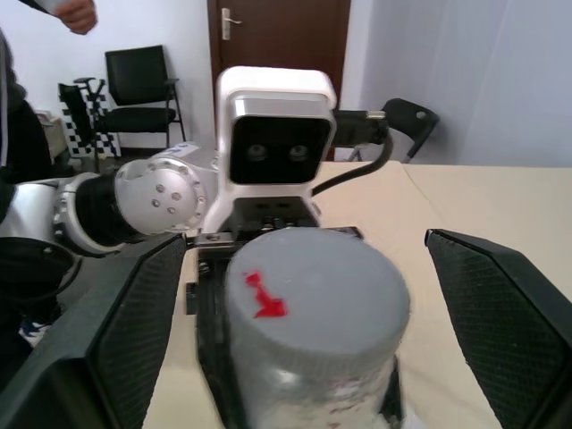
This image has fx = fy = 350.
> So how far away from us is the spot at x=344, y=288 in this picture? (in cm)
8.2 centimeters.
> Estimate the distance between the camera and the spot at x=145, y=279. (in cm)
7.3 centimeters.
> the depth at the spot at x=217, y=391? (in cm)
10.2 centimeters.
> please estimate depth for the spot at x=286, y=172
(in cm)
15.9 centimeters.
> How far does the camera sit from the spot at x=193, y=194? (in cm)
22.3 centimeters.
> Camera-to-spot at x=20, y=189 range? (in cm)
25.8 centimeters.
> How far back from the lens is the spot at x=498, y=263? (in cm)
7.3 centimeters.
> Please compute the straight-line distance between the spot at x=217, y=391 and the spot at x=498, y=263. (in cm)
8.1 centimeters.
